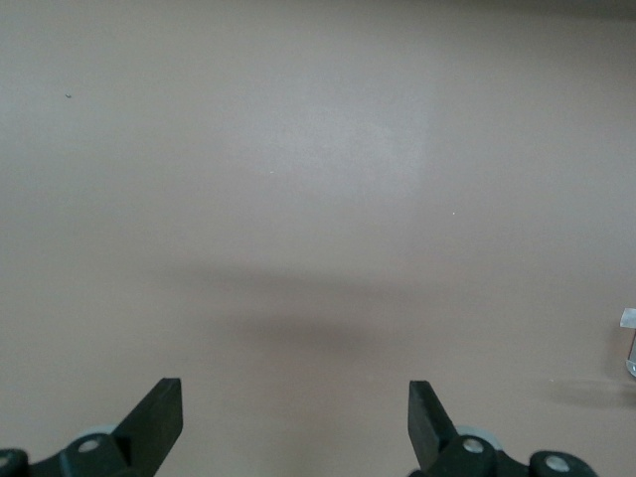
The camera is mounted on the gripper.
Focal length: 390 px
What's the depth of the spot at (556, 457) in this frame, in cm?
9.7
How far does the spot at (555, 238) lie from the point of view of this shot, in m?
0.570
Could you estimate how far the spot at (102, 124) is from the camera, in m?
0.552
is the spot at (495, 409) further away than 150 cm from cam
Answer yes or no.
no
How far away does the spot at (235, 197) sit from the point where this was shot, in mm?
564
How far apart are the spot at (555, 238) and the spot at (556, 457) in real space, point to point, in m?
0.557
